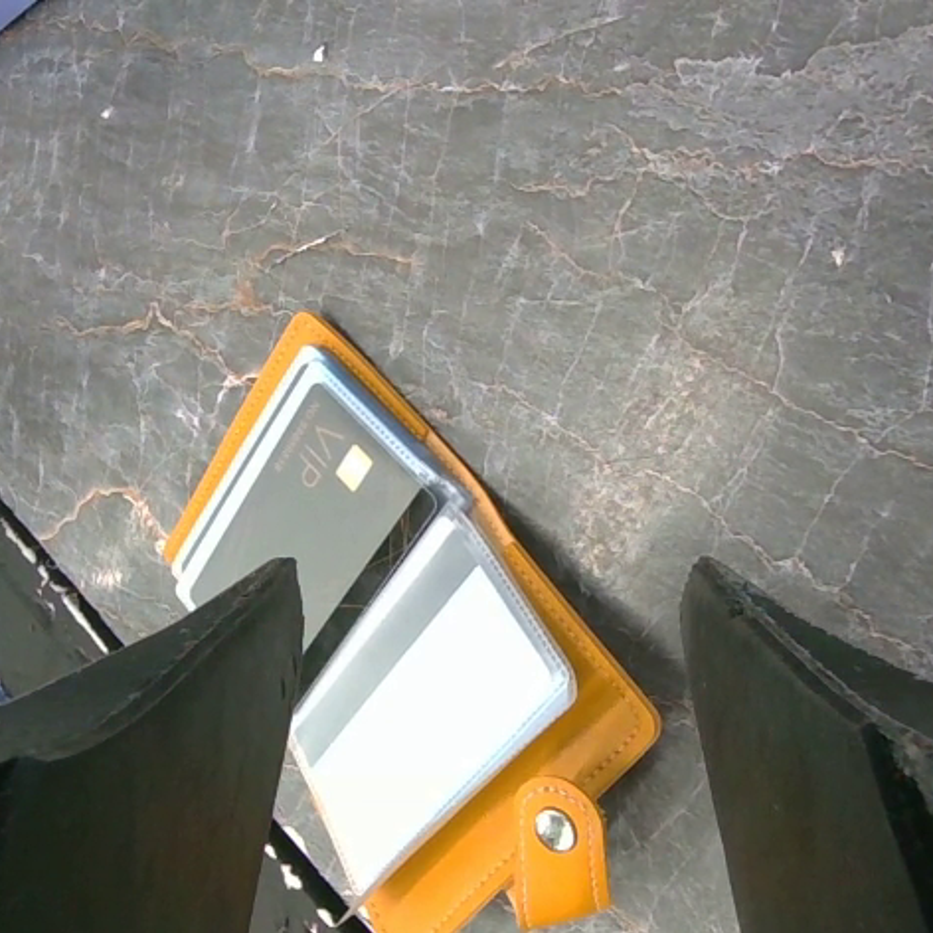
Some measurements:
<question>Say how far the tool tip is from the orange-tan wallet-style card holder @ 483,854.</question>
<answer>My estimate: 9.3 cm.</answer>
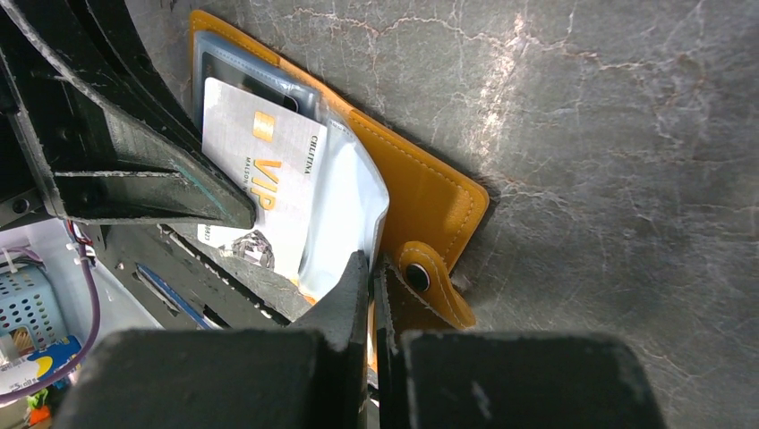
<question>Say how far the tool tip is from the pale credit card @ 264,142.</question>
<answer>My estimate: 6.4 cm.</answer>
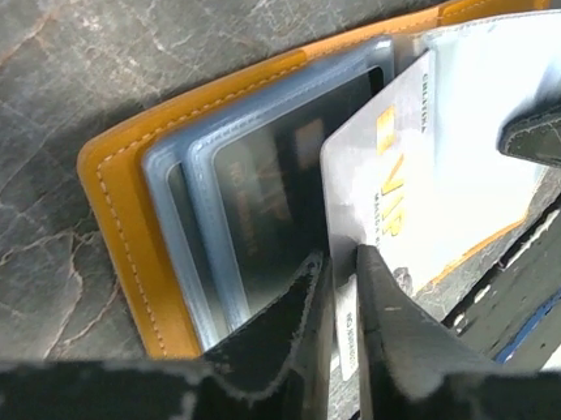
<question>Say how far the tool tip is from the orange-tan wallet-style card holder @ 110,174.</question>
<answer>My estimate: 6.3 cm.</answer>
